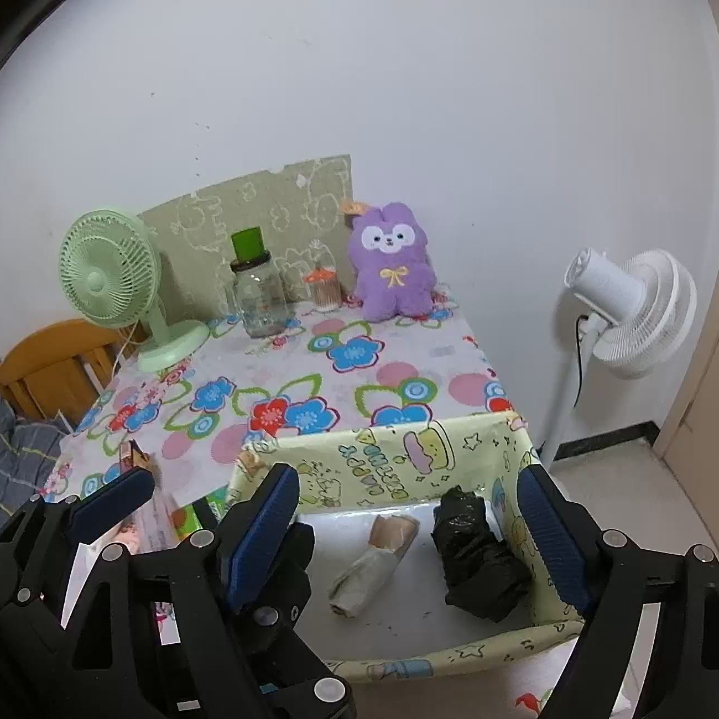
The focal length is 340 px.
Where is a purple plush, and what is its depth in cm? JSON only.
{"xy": [386, 243], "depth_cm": 53.1}
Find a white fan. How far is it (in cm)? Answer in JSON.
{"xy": [641, 303], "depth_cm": 52.8}
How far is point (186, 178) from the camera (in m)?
0.476
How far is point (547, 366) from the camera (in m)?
0.855
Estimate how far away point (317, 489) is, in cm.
24.2
